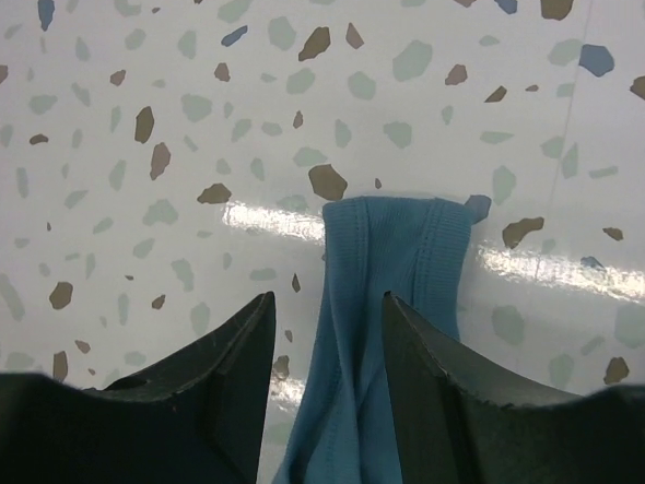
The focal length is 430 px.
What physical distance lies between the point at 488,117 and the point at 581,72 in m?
0.042

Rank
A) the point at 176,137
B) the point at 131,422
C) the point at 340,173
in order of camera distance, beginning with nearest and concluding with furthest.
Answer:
the point at 131,422 < the point at 340,173 < the point at 176,137

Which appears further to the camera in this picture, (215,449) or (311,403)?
(311,403)

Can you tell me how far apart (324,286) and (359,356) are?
36mm

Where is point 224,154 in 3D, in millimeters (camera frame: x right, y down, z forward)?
(-52, -46, 229)

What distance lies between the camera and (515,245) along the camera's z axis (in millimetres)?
189

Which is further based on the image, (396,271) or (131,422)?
(396,271)

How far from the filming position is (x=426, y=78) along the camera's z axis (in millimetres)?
202

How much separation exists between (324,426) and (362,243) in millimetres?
88

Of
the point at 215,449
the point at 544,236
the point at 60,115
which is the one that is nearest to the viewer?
the point at 215,449

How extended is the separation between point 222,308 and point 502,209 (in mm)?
147

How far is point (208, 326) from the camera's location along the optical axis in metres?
0.229

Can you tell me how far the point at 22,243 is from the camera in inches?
10.41

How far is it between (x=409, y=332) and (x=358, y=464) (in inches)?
4.41

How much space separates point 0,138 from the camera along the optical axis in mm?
272

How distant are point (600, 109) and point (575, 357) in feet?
0.353

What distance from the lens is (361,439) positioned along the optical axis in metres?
0.190

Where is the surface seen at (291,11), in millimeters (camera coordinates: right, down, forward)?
(-16, -118, 222)

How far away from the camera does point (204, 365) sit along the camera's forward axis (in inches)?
3.29

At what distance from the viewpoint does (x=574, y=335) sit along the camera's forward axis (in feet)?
0.595

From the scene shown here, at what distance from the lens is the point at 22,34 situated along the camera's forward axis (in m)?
0.270

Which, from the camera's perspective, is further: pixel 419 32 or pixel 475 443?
pixel 419 32

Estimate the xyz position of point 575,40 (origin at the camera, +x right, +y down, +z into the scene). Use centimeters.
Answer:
(11.1, -8.8, 18.6)
